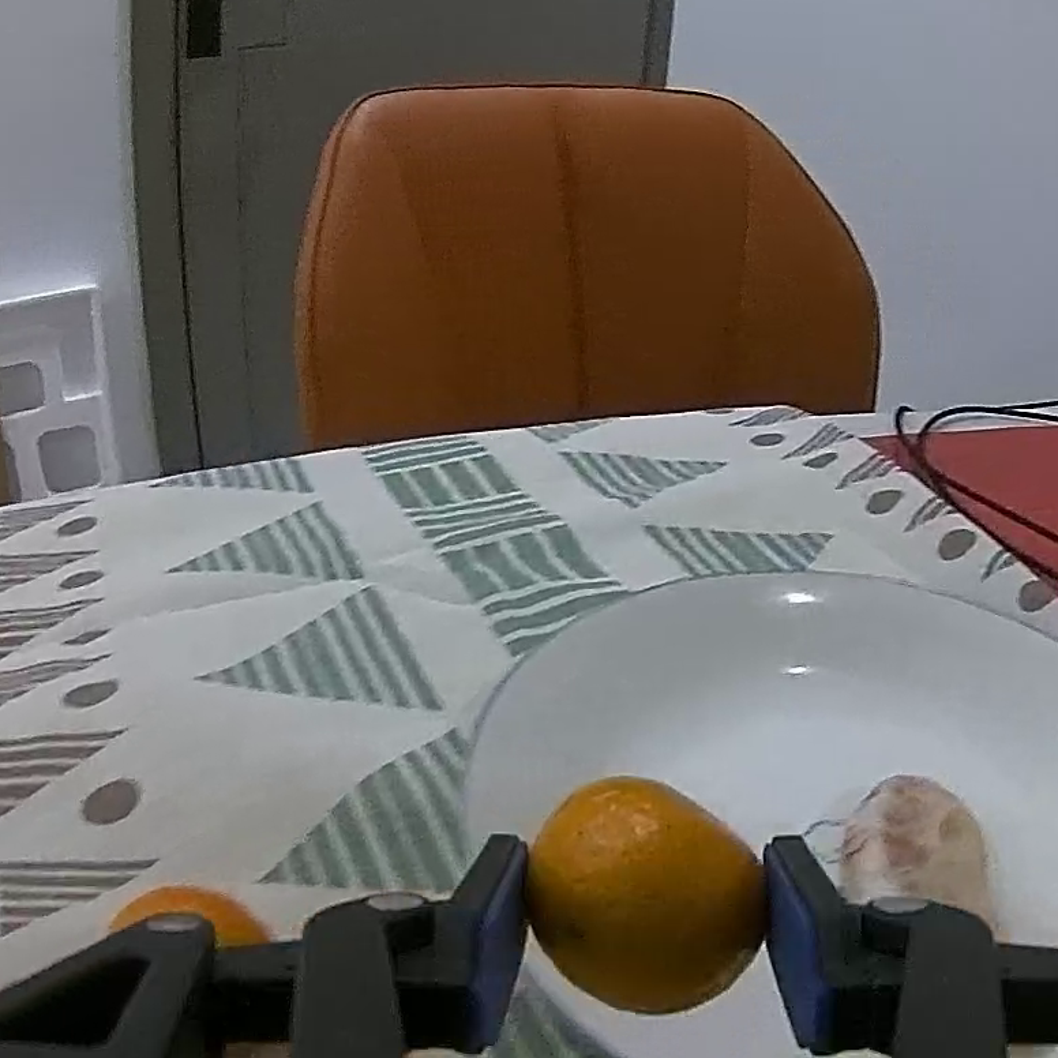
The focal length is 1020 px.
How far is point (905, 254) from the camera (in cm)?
116.7
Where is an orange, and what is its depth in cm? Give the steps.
Pixel: (644, 899)
Endpoints: (574, 984), (708, 813)
Size in pixels = √((708 − 574)² + (984 − 813)²) = 217 px
Physical size ≈ 3.0 cm
Distance = focal length × physical size ÷ size in pixels = 1020 × 3.0 ÷ 217 = 14.1 cm
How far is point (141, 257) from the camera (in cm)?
135.7
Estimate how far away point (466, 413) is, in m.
0.68
